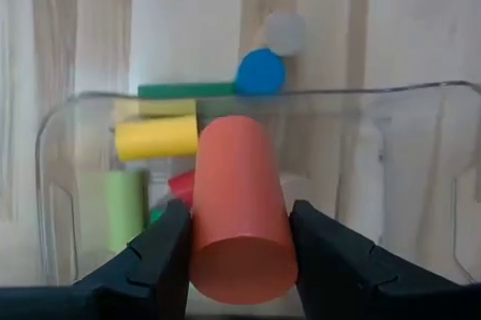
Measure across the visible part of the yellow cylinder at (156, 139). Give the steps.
Real size: about 2.8 cm
Endpoints: (154, 119), (158, 156)
Apparent size = sqrt((158 - 154)^2 + (156 - 119)^2) = 37 px
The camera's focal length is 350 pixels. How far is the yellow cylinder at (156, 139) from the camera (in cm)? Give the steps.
Distance from the camera = focal length * real size / apparent size = 350 * 2.8 / 37 = 26.5 cm
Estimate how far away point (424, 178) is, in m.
0.294
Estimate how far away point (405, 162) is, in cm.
29.3
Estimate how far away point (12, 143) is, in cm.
28.1
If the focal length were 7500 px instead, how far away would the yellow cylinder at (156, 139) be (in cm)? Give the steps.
Distance from the camera = focal length * real size / apparent size = 7500 * 2.8 / 37 = 567.6 cm
